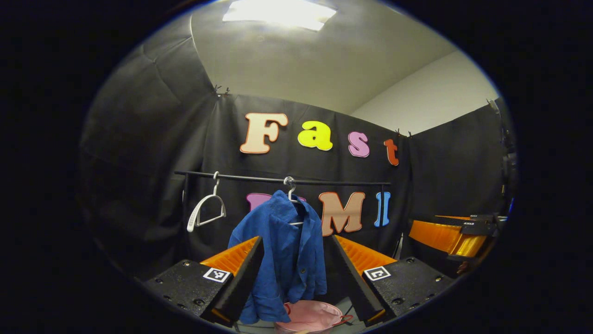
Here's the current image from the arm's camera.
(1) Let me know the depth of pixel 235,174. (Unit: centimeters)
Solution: Pixel 235,174 sits about 72.1 centimeters away.
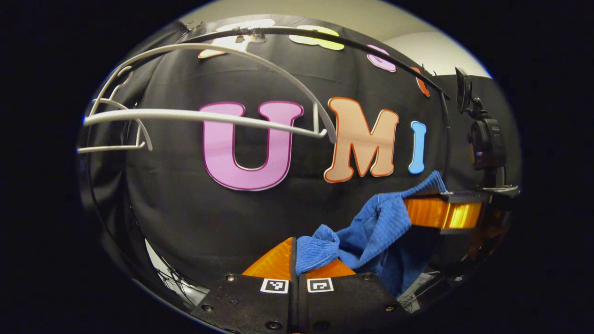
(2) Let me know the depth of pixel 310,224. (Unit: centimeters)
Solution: Pixel 310,224 sits about 39.6 centimeters away.
